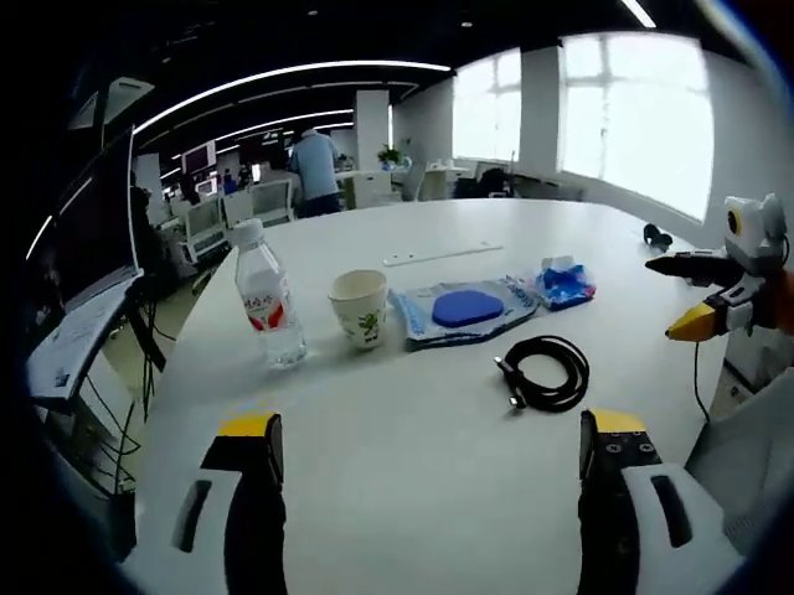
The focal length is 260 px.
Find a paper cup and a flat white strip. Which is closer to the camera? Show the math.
Paper cup: at (359, 308), depth ≈ 28.0 cm
Flat white strip: at (436, 255), depth ≈ 56.6 cm
Depths: 28.0 < 56.6
Closer to the camera: paper cup
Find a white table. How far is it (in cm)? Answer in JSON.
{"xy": [410, 446], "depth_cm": 21.1}
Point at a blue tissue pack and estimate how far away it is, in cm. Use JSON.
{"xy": [565, 282], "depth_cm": 43.2}
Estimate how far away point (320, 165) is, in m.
2.157
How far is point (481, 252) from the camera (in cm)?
59.3
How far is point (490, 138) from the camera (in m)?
3.222
